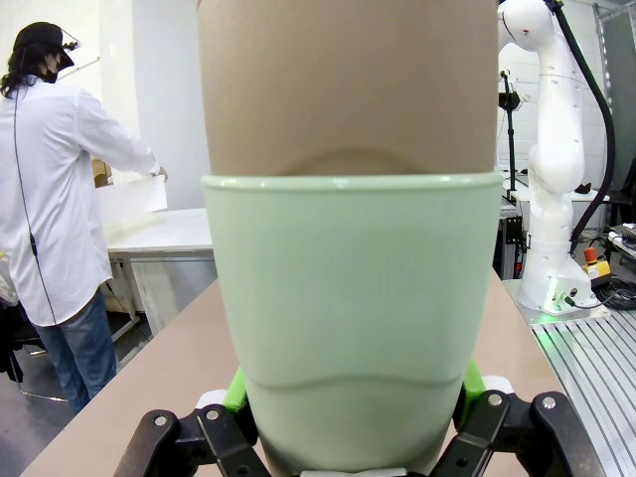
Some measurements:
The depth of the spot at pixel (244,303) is 76 mm.
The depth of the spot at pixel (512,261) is 1854 mm.
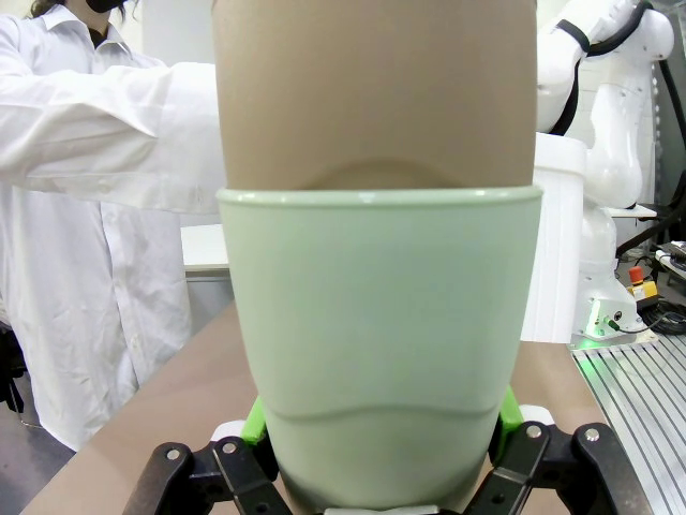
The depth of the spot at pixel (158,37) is 1718 mm.
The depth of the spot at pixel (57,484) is 296 mm.
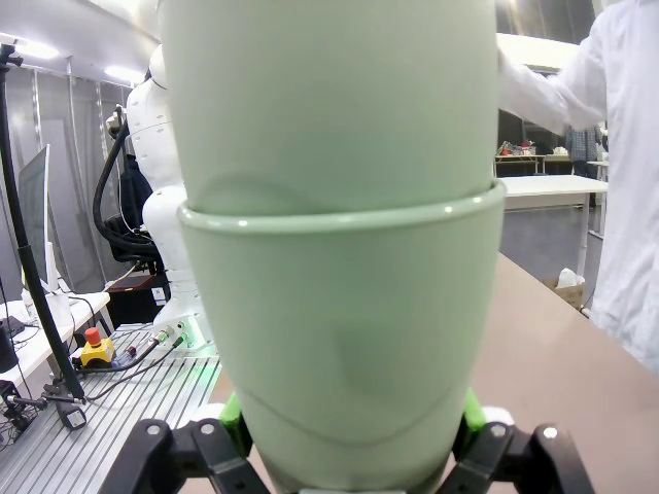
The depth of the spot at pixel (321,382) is 70 mm.
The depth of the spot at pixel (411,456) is 83 mm.
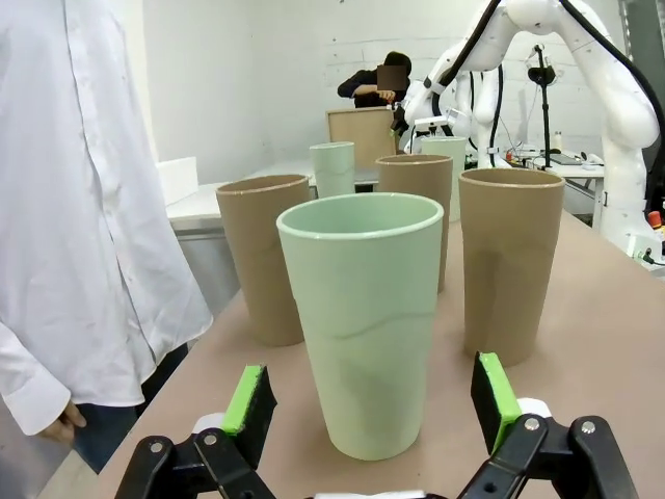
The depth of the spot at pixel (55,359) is 400 mm.
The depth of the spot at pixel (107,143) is 465 mm.
